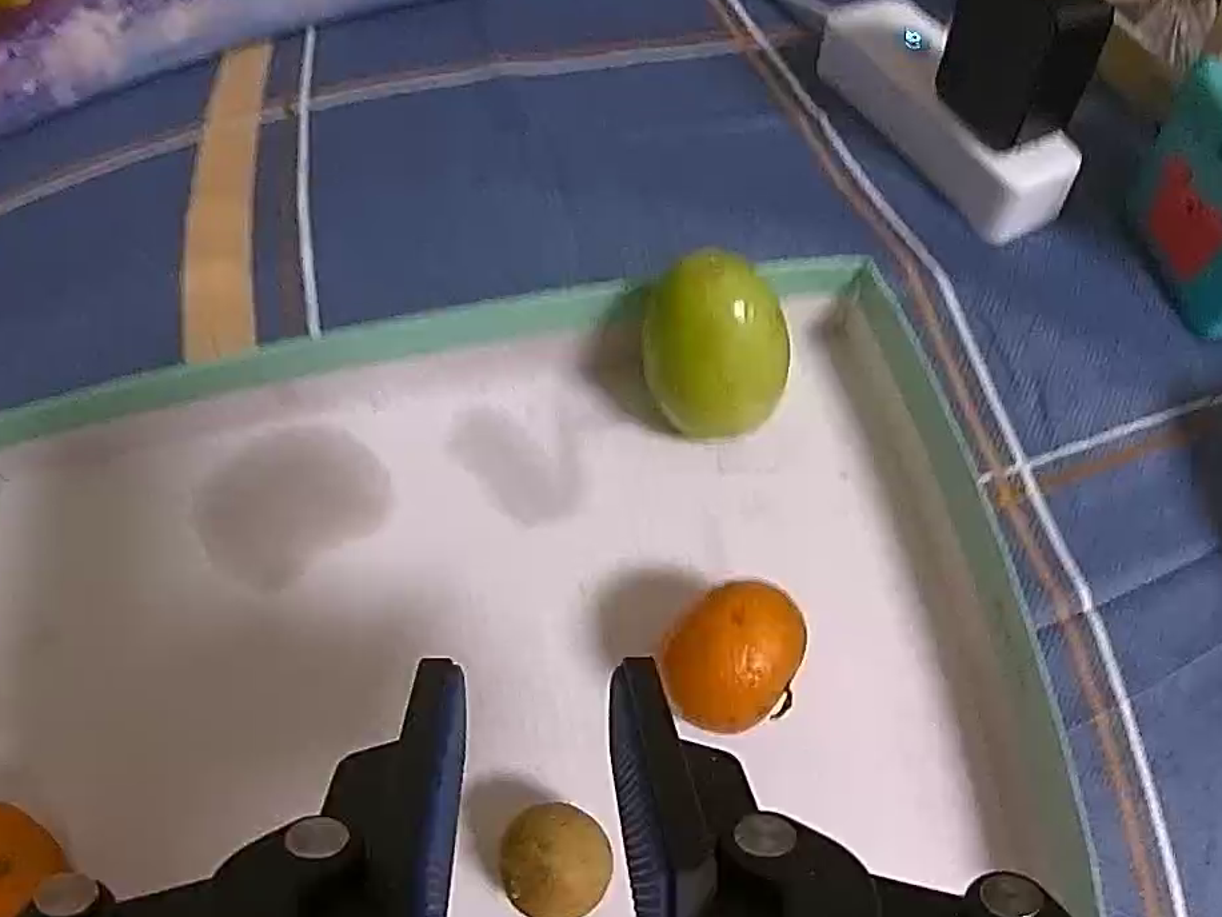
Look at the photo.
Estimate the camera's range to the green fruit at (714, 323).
19 cm

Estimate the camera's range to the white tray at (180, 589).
22 cm

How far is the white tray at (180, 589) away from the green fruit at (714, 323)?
16 cm

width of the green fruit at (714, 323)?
4 cm

